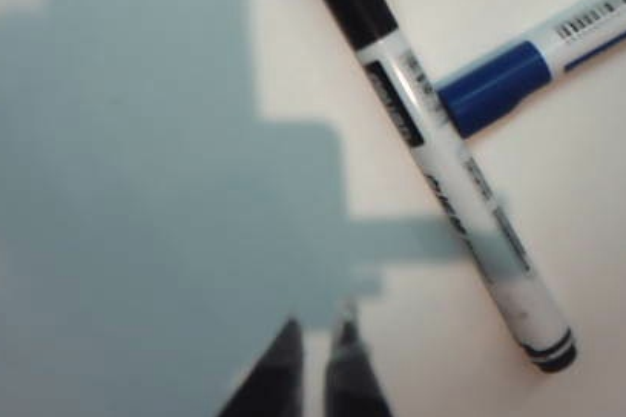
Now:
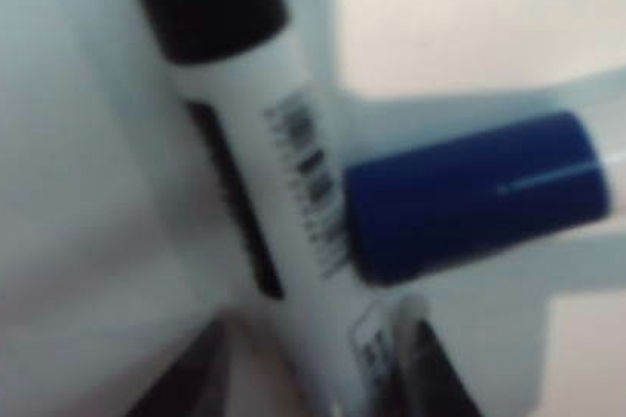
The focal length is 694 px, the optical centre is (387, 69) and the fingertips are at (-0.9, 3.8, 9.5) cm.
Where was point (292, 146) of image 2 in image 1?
[412, 71]
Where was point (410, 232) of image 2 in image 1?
[470, 102]
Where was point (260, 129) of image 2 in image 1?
[397, 65]
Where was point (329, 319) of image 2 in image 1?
[445, 149]
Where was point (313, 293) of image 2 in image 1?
[436, 136]
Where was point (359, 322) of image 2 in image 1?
[461, 150]
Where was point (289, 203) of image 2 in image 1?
[416, 95]
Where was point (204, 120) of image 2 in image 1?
[375, 70]
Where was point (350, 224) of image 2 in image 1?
[444, 106]
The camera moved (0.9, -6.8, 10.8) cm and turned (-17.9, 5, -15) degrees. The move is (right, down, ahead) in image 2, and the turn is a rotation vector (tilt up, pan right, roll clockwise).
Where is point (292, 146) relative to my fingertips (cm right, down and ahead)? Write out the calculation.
In image 1: (412, 71)
Lens distortion: small
Corrected for the turn = (412, 71) rotated by (17.9, -5, 15) degrees = (379, -152)
Shift in y = -152 - 146 = -298 px
Pixels from centre = -152 - 69 = -221 px
Depth = (focal length × move down - pixels from centre × move ahead) / shift = (694 × (-6.8) - (-221) × 10.8) / (-298) = (-4719.2 - (-2386.8)) / (-298) = -2332.4 / (-298) = 7.8 cm
Right of the camera = (x - centre x) × depth / focal length = (292 - 387) × 7.8 / 694 = -1.1 cm
Down from the camera = (y - centre y) × depth / focal length = (146 - 69) × 7.8 / 694 = 0.9 cm
From the fingertips = (right, down, depth) - fingertips = (-1.1, 0.9, 7.8) - (-0.9, 3.8, 9.5) = (-0.2, -2.9, -1.7) cm
If I closed now, would that point be between the fingertips? no
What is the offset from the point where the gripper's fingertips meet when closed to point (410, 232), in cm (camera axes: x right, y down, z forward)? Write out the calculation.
In image 1: (470, 102)
Lens distortion: small
Corrected for the turn = (470, 102) rotated by (17.9, -5, 15) degrees = (428, -103)
Shift in y = -103 - 232 = -335 px
Pixels from centre = -103 - 69 = -172 px
Depth = (focal length × move down - pixels from centre × move ahead) / shift = (694 × (-6.8) - (-172) × 10.8) / (-335) = (-4719.2 - (-1857.6)) / (-335) = -2861.6 / (-335) = 8.5 cm
Right of the camera = (x - centre x) × depth / focal length = (410 - 387) × 8.5 / 694 = 0.3 cm
Down from the camera = (y - centre y) × depth / focal length = (232 - 69) × 8.5 / 694 = 2.0 cm
From the fingertips = (right, down, depth) - fingertips = (0.3, 2.0, 8.5) - (-0.9, 3.8, 9.5) = (1.2, -1.8, -1.0) cm
If I closed now, would that point be between the fingertips? no
